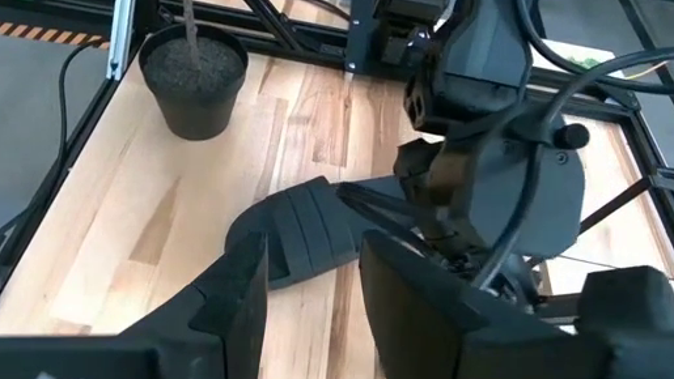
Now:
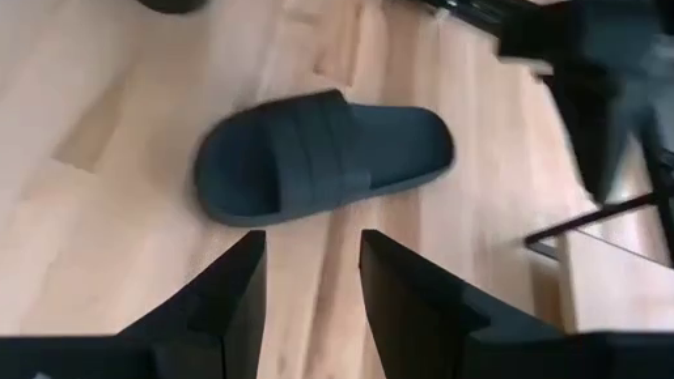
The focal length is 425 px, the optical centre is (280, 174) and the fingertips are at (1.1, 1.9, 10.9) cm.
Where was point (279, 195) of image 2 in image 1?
[286, 263]
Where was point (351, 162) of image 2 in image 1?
[336, 231]
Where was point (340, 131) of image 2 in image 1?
[326, 208]
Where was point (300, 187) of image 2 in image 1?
[300, 255]
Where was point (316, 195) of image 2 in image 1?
[312, 260]
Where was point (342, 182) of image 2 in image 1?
[331, 247]
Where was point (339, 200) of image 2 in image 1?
[334, 261]
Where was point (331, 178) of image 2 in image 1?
[323, 245]
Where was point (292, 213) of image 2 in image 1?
[299, 275]
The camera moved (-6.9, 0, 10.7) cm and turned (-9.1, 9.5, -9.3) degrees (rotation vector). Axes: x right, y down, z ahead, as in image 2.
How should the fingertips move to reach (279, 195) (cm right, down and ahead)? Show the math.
Same point in image 1: (286, 263)
Lens distortion: small
Without the rotation = (286, 263) rotated by (9.1, -9.5, 9.3) degrees = (207, 189)
Disparity in x = 207 - 279 = -72 px
Pixels from centre = 207 - 280 = -73 px
Depth = (focal length × move right - pixels from centre × move ahead) / disparity = (425 × (-6.9) - (-73) × 10.7) / (-72) = (-2932.5 - (-781.1)) / (-72) = -2151.4 / (-72) = 29.9 cm
Right of the camera = (x - centre x) × depth / focal length = (279 - 280) × 29.9 / 425 = -0.1 cm
Down from the camera = (y - centre y) × depth / focal length = (195 - 174) × 29.9 / 425 = 1.5 cm
Offset = (right, down, depth) - fingertips = (-0.1, 1.5, 29.9) - (1.1, 1.9, 10.9) = (-1.2, -0.4, 19.0) cm
Would closing now pinch that exact spot? no
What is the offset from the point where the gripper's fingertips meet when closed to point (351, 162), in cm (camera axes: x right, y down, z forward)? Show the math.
Same point in image 1: (336, 231)
Lens distortion: small
Without the rotation = (336, 231) rotated by (9.1, -9.5, 9.3) degrees = (261, 166)
Disparity in x = 261 - 351 = -90 px
Pixels from centre = 261 - 280 = -19 px
Depth = (focal length × move right - pixels from centre × move ahead) / disparity = (425 × (-6.9) - (-19) × 10.7) / (-90) = (-2932.5 - (-203.3)) / (-90) = -2729.2 / (-90) = 30.3 cm
Right of the camera = (x - centre x) × depth / focal length = (351 - 280) × 30.3 / 425 = 5.1 cm
Down from the camera = (y - centre y) × depth / focal length = (162 - 174) × 30.3 / 425 = -0.9 cm
Offset = (right, down, depth) - fingertips = (5.1, -0.9, 30.3) - (1.1, 1.9, 10.9) = (4.0, -2.8, 19.4) cm
Would closing now pinch that exact spot? no
